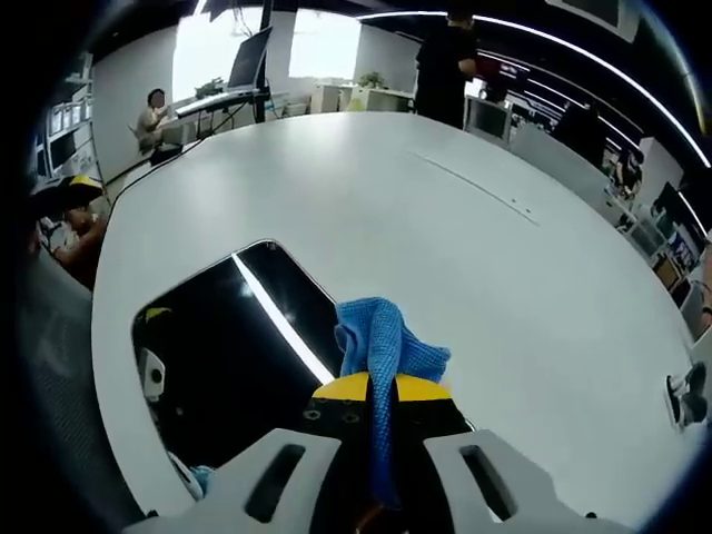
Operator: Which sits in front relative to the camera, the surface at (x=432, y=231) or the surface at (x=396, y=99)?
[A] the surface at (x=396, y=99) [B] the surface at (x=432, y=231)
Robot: B
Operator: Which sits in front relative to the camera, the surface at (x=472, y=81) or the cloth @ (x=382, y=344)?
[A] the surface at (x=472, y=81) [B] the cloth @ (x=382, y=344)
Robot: B
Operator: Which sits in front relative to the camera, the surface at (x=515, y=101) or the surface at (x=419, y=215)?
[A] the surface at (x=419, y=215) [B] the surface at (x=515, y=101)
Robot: A
